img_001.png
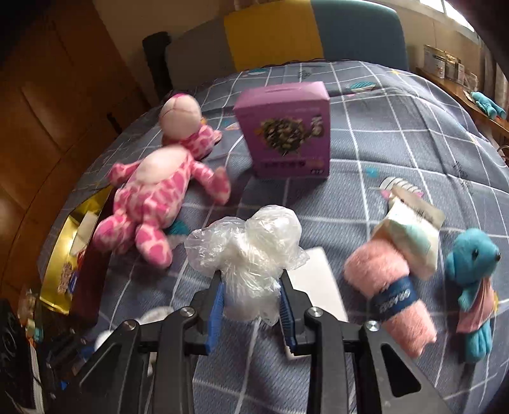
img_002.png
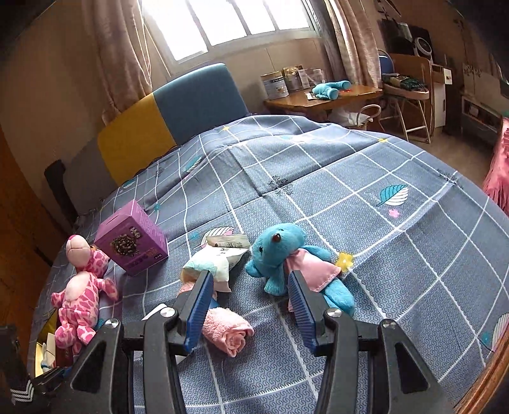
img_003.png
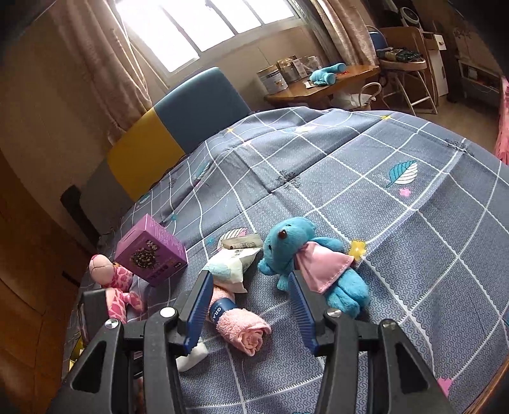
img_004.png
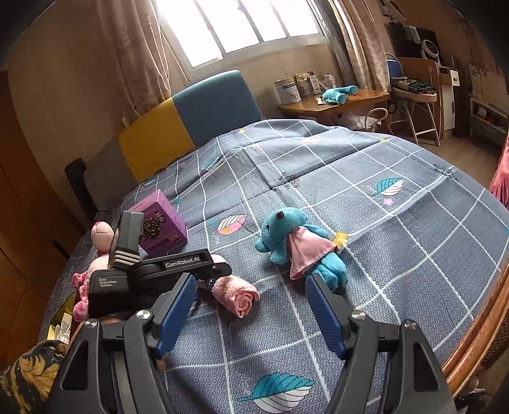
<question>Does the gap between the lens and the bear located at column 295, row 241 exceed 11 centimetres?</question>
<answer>yes</answer>
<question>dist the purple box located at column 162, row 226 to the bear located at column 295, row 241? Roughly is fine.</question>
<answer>Approximately 27 centimetres.</answer>
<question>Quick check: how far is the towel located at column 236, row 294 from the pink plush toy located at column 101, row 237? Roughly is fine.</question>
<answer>It comes to 38 centimetres.</answer>
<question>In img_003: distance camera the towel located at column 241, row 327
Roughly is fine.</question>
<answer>Depth: 19 centimetres.</answer>
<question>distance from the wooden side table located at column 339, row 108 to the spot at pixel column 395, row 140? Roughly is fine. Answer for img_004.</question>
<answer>My estimate is 42 centimetres.</answer>
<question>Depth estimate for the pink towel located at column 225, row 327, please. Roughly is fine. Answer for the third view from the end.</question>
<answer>That's 18 centimetres.</answer>
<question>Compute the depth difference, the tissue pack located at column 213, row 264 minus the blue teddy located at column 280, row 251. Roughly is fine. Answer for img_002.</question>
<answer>I'd say 4 centimetres.</answer>
